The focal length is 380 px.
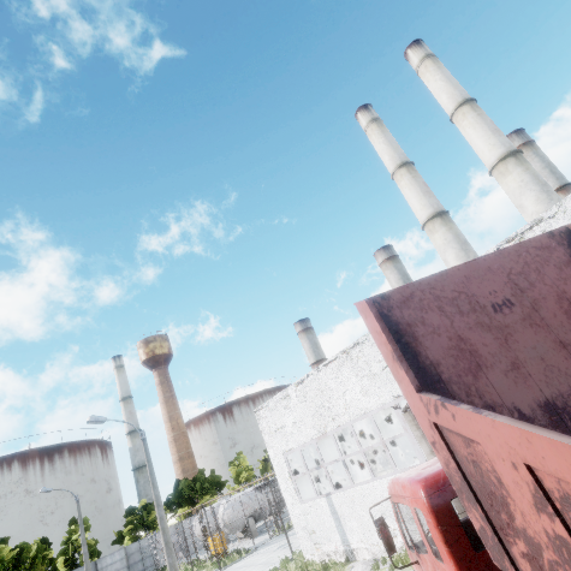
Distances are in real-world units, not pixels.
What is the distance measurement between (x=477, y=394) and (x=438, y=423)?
31.6 inches

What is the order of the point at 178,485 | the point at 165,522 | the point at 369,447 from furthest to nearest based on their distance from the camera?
1. the point at 178,485
2. the point at 165,522
3. the point at 369,447

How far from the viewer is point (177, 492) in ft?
168

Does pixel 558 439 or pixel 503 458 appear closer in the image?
pixel 558 439

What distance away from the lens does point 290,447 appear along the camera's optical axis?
1957 centimetres

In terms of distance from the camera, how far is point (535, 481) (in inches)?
89.9

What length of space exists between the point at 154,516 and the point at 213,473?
1180 cm

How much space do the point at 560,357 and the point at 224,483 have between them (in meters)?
57.4

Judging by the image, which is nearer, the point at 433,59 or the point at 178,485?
the point at 433,59

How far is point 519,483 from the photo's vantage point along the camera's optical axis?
2.44 m

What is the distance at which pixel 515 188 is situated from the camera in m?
28.6

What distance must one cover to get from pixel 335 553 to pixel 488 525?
57.7ft

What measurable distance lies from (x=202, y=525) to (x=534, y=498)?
3700 centimetres

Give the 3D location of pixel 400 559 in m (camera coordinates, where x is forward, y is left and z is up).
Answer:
(13.57, -4.16, -9.87)

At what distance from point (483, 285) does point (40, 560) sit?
182 feet

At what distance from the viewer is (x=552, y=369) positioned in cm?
394

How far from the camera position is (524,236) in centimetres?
1134

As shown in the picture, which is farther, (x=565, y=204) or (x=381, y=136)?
(x=381, y=136)

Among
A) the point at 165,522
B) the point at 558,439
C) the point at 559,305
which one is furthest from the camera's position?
the point at 165,522

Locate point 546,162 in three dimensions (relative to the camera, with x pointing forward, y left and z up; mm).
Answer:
(68282, -46905, 21904)

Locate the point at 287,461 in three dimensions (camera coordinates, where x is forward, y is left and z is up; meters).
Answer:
(19.85, -0.15, -9.15)

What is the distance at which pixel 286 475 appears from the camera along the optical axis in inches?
781

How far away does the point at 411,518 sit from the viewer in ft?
47.0
